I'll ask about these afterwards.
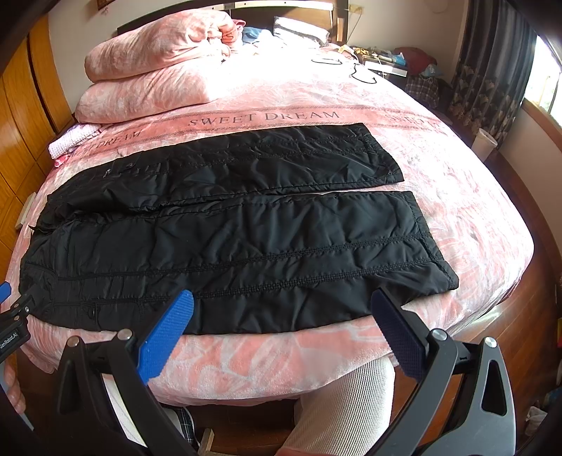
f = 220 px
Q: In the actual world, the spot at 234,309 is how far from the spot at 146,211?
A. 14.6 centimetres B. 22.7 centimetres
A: B
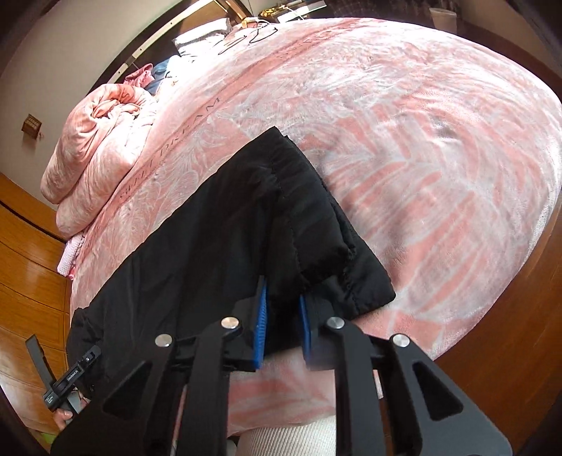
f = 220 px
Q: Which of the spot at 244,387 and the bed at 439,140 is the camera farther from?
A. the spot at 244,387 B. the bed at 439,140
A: B
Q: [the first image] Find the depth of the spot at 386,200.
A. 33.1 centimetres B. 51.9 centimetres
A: A
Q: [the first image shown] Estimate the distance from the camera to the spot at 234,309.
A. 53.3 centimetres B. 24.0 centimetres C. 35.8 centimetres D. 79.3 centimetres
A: B
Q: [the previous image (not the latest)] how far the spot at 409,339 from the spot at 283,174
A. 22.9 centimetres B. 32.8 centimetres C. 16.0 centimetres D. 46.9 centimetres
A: B
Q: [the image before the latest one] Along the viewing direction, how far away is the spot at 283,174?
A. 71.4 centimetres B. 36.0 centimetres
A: B
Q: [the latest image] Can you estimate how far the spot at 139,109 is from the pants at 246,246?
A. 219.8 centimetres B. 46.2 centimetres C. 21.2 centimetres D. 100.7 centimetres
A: D
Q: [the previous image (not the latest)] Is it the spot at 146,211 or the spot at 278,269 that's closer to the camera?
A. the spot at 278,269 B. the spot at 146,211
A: A
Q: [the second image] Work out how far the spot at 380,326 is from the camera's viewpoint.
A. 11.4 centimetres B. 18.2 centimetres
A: A
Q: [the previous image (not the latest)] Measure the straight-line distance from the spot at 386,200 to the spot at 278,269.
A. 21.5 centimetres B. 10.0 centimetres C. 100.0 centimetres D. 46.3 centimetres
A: A
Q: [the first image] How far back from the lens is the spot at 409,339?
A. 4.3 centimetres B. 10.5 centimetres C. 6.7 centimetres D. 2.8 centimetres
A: C
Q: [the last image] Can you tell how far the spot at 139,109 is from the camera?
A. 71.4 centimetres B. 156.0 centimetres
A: A
